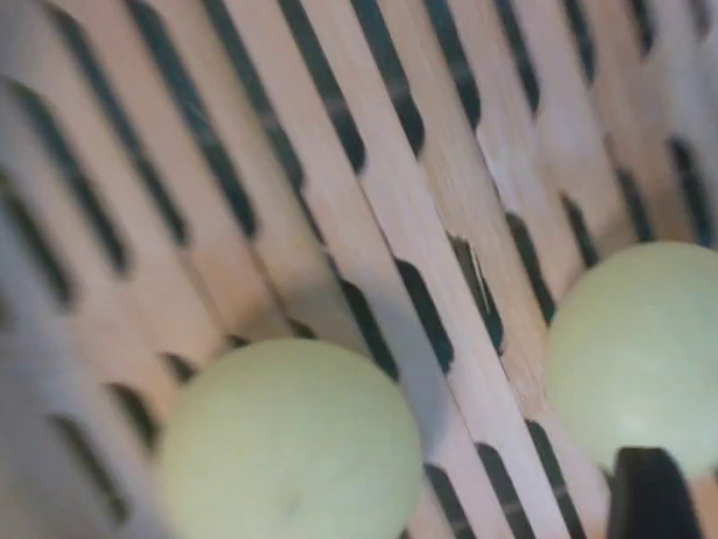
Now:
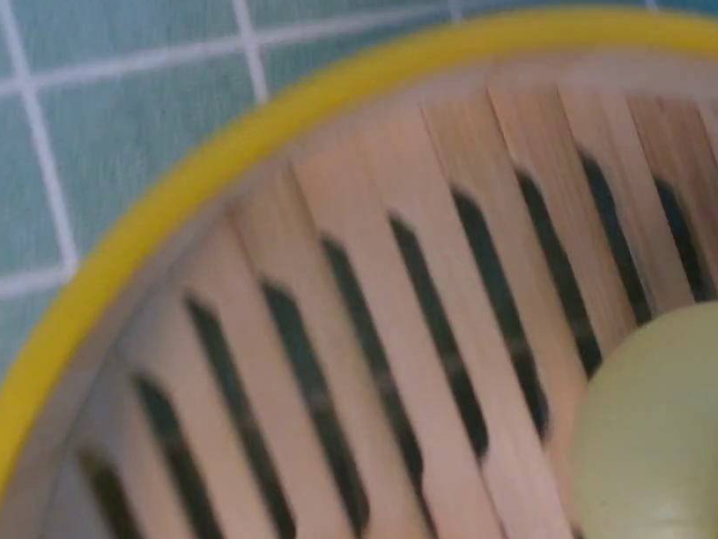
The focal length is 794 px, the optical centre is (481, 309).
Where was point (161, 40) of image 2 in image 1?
out of view
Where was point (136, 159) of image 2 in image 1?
out of view
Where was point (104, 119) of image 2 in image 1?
out of view
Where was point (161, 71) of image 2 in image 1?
out of view
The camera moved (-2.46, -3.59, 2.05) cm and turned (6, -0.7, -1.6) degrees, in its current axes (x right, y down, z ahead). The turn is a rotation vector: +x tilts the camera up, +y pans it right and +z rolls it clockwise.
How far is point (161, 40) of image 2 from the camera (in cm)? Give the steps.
In image 1: out of view, so can't triangulate
Depth by eye ≈ 17.8 cm
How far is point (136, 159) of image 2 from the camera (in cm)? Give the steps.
In image 1: out of view, so can't triangulate
Depth by eye ≈ 17.8 cm
